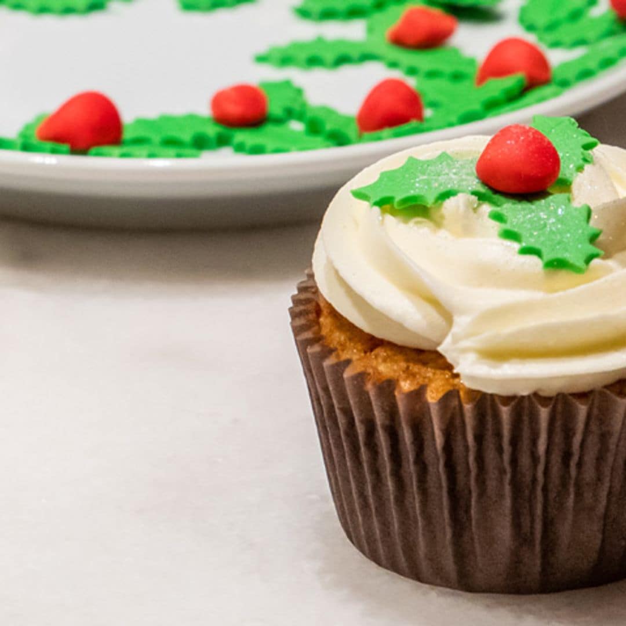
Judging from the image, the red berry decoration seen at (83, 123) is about 0.7 in long.
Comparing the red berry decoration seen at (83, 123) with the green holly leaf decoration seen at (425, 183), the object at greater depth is the red berry decoration.
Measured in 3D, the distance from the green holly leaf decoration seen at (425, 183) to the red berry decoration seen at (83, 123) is 4.6 in.
